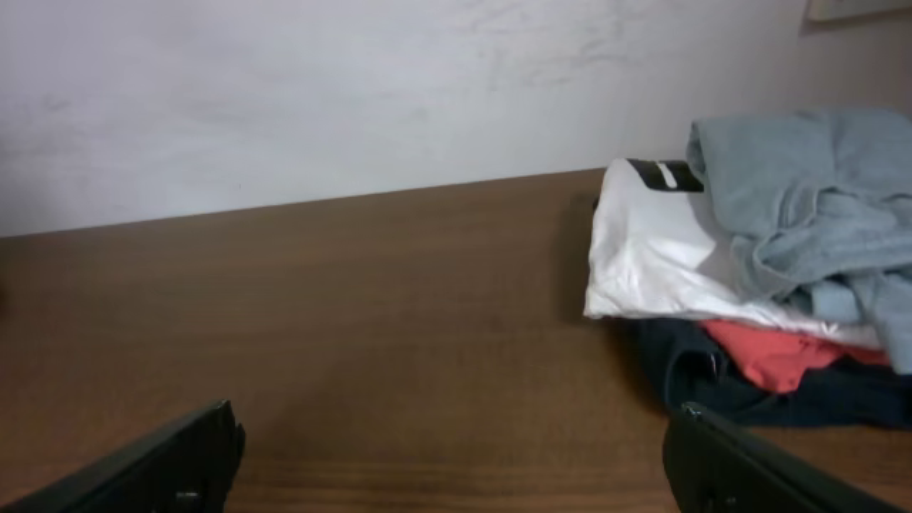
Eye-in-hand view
Q1. How far left or right of the fingertips is the cloth near [660, 261], in centimeters? A rough figure will do.
A1. right by 14

Q2. What distance along the pointing axis separates the jaws from the cloth near [660, 261], in centimeters? A rough figure will do. Digits only.
A2. 21

